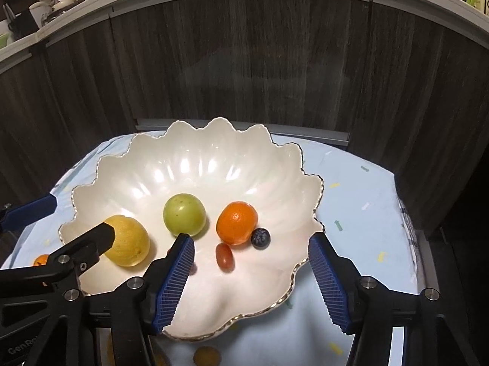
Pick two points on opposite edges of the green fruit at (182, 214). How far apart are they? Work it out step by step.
Actual span: about 4.7 cm
Endpoints: (162, 214), (206, 214)
Apparent span = 206 - 162 = 44 px
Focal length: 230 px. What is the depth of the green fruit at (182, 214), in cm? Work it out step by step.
Distance = focal length * actual span / apparent span = 230 * 4.7 / 44 = 24.6 cm
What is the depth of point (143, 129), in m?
0.614
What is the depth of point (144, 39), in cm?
43.4
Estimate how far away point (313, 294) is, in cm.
19.8
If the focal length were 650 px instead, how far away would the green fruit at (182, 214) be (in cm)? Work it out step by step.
Distance = focal length * actual span / apparent span = 650 * 4.7 / 44 = 69.4 cm
